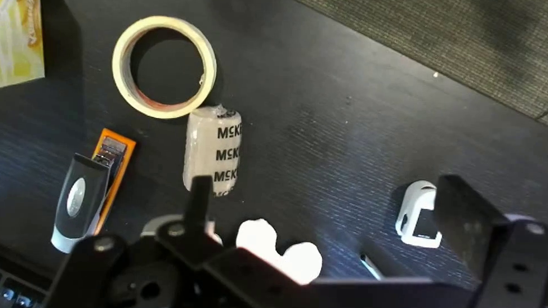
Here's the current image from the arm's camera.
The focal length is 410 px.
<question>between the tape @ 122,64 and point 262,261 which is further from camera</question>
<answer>The tape @ 122,64.</answer>
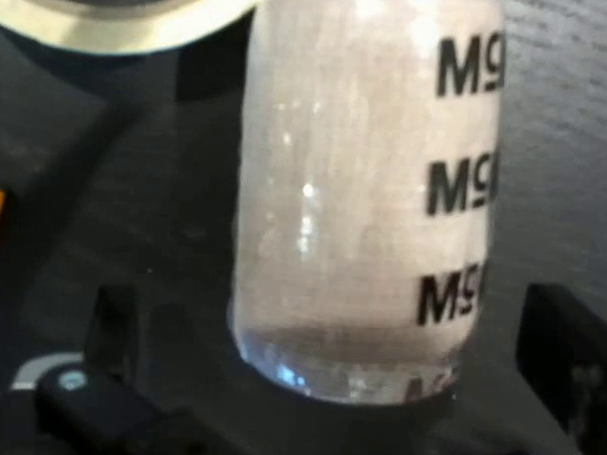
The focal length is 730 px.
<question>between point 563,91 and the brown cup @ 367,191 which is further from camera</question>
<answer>Point 563,91.</answer>
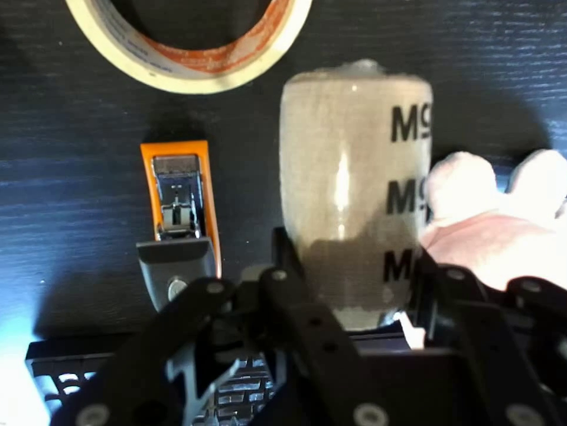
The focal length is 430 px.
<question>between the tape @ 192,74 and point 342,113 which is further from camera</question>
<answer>The tape @ 192,74.</answer>
